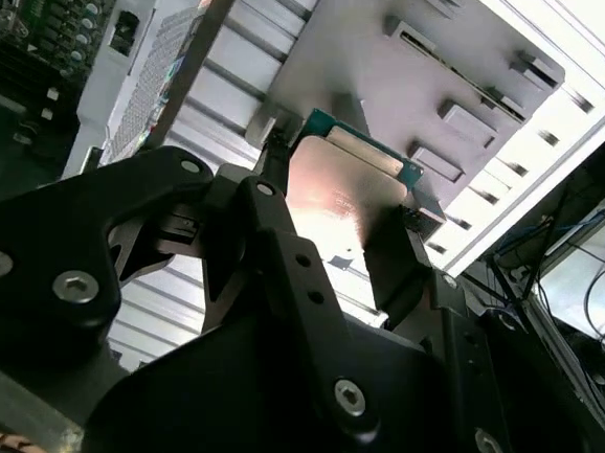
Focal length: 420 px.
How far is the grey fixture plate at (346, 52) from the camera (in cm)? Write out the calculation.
Actual size ≈ 21.5 cm
Edge pixels: (313, 13), (514, 132)
Size in pixels = √((514 − 313)² + (132 − 13)²) = 234 px
Distance = focal length × actual size / size in pixels = 420 × 21.5 / 234 = 38.6 cm
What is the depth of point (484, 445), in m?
0.067
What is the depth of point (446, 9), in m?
0.314
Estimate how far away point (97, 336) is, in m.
0.062
